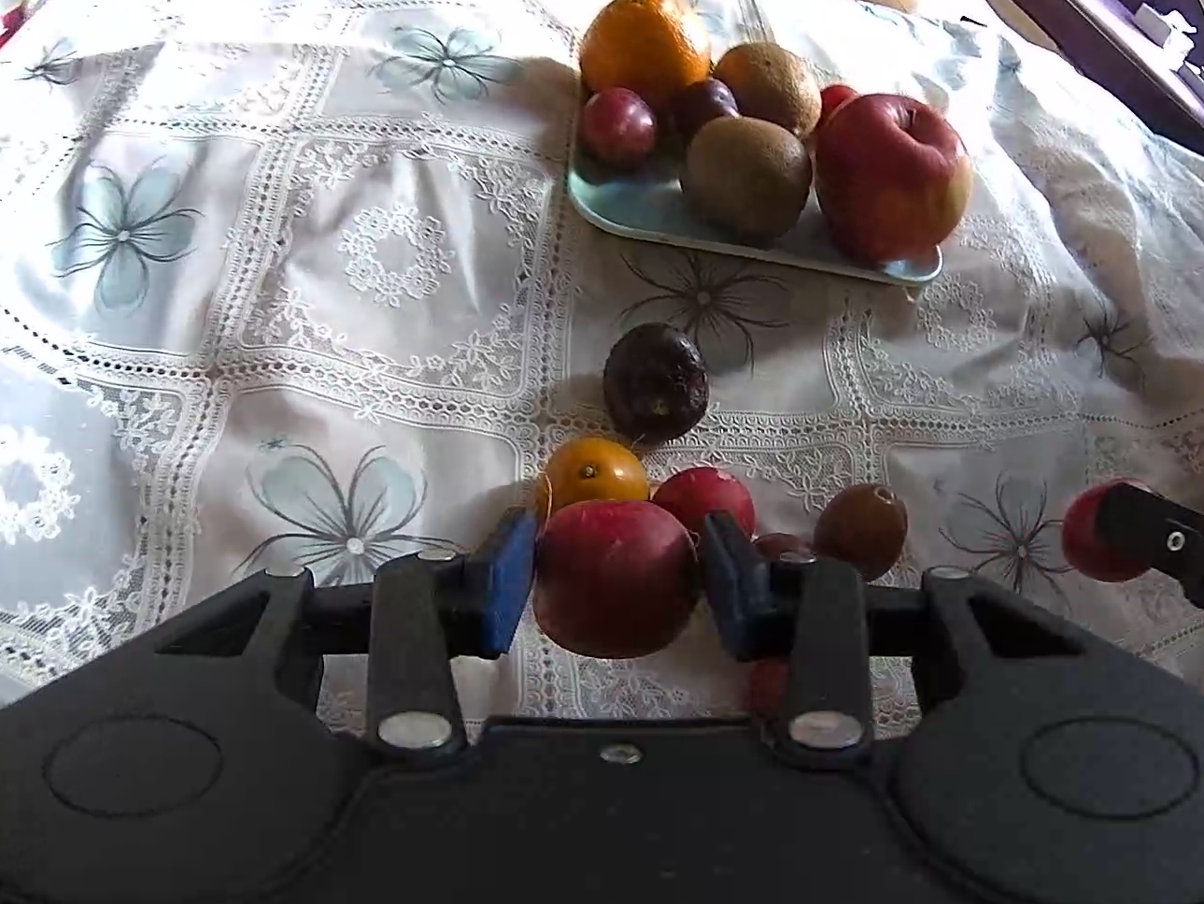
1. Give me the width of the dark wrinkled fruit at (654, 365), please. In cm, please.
4.0
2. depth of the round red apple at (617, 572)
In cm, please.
12.7
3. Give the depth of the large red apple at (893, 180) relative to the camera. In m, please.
0.286
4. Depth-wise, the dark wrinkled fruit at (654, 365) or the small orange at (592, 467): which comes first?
small orange
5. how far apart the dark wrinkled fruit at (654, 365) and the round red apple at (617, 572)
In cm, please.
14.8
